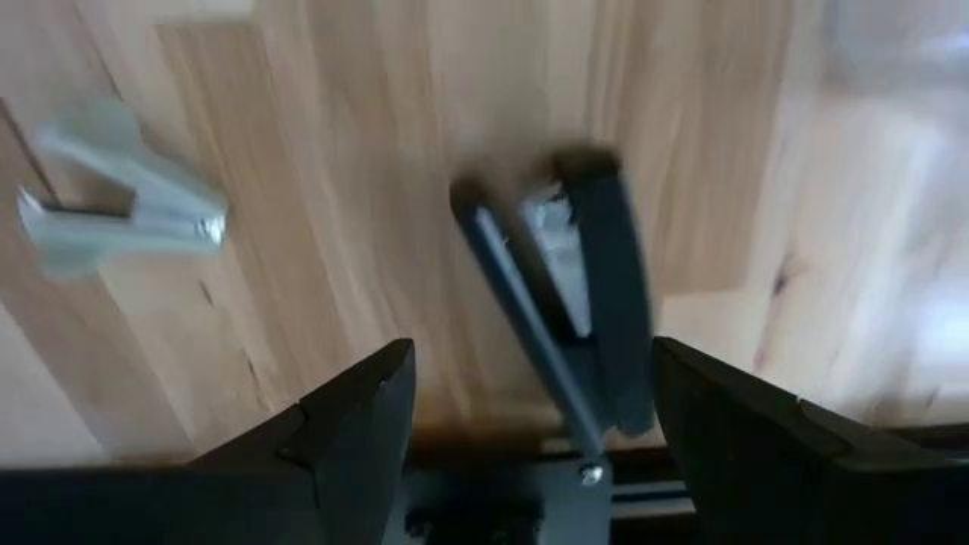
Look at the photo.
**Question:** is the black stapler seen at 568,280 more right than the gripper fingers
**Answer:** yes

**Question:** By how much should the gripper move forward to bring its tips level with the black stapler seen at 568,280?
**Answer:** Close to 63 mm.

